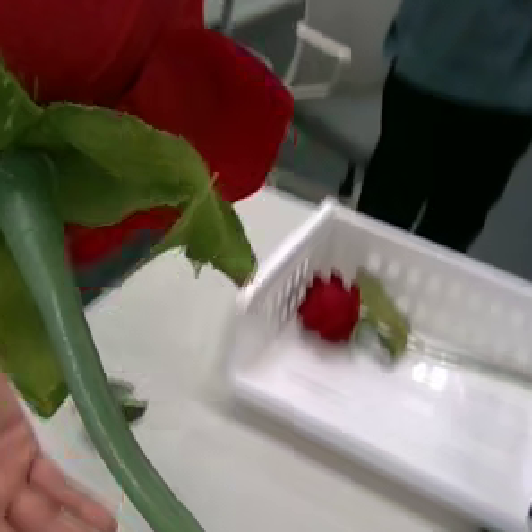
<question>A guess about which side of the stem located at [20, 192] the red flower located at [332, 308] is on turned out correct. Which side was guessed, right or left?</question>
<answer>Right.</answer>
<question>With image rows numbered from the top starting at zero, is the row number of the stem located at [20, 192] larger than that of the red flower located at [332, 308]?</question>
<answer>No.</answer>
<question>Sweeping your gaze down the frame from its upper edge, which would you notice first, the stem located at [20, 192] or the red flower located at [332, 308]?</question>
<answer>The stem.</answer>
<question>Pulled directly away from the camera, would the stem located at [20, 192] lead the way ahead of the red flower located at [332, 308]?</question>
<answer>No.</answer>
<question>Sweeping your eyes across from the left edge, would the stem located at [20, 192] be seen before or after the midpoint?</question>
<answer>Before.</answer>
